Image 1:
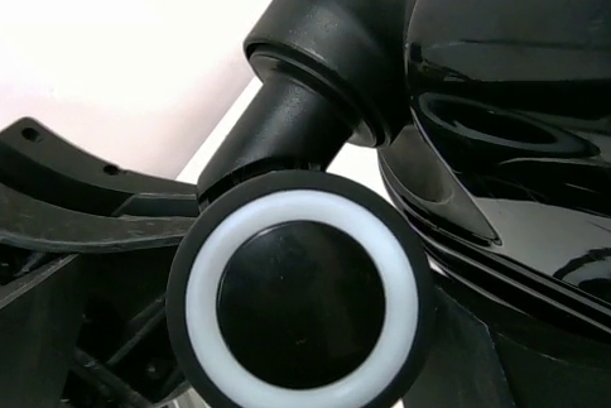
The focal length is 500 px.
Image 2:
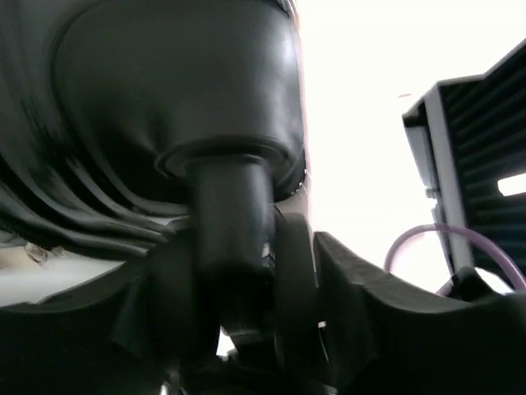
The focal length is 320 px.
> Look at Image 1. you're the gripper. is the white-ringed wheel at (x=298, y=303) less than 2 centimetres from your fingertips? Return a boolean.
false
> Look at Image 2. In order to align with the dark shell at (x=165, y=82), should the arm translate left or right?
left
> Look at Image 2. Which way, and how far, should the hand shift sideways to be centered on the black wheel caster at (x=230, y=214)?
0.5 centimetres left
